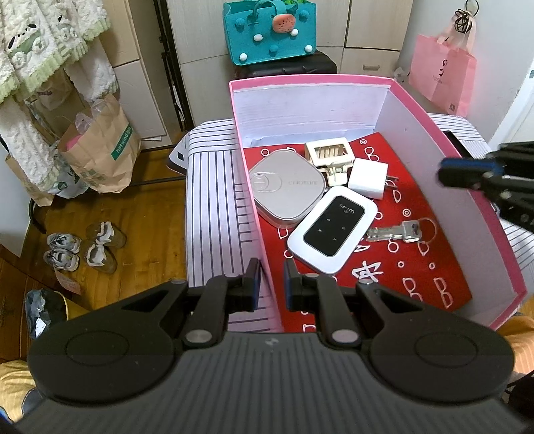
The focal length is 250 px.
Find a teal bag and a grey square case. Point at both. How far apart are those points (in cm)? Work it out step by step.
Teal bag: at (270, 32), depth ~ 65.8 cm
Grey square case: at (286, 186), depth ~ 25.3 cm
Offset across the image ~ 53.7 cm
Depth offset = 65.8 - 25.3 = 40.5 cm
Straight-line distance = sqrt(offset across the image**2 + depth offset**2) = sqrt(53.7**2 + 40.5**2) = 67.3 cm
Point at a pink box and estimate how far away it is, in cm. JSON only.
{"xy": [473, 200], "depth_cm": 17.9}
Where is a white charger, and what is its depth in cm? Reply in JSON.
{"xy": [367, 178], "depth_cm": 26.4}
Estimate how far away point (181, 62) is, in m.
0.819
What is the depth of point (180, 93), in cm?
99.4
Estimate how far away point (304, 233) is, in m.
0.241
